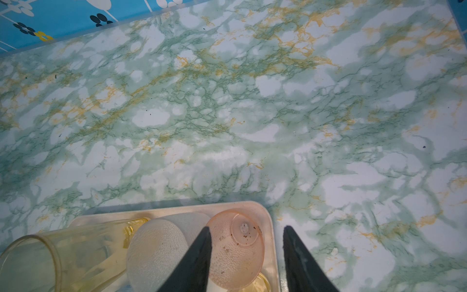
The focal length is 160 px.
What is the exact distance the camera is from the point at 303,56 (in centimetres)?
29.9

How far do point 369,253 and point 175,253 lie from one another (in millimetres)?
249

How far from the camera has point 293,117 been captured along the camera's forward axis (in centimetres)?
27.9

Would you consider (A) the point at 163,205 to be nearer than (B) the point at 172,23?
Yes

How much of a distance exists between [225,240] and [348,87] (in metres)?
0.284

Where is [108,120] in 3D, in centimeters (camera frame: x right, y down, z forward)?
(-29.8, -4.2, 35.1)

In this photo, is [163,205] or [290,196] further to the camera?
[163,205]

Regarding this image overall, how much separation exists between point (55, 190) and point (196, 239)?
456mm

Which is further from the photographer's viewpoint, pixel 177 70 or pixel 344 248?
pixel 177 70

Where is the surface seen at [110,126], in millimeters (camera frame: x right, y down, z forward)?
(-291, -31, 347)

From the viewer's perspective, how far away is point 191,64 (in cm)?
34.1

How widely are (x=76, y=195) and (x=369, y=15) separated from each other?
64.2 cm

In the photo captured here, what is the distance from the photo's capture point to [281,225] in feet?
0.814

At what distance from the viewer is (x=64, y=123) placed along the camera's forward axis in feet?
1.219

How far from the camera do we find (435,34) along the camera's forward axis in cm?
26.6

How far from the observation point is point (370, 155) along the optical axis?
24.7 centimetres

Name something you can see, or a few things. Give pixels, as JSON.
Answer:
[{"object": "pink glass", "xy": [235, 252]}, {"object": "amber glass", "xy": [50, 258]}, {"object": "clear glass", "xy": [156, 247]}]

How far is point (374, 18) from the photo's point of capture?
0.951 feet
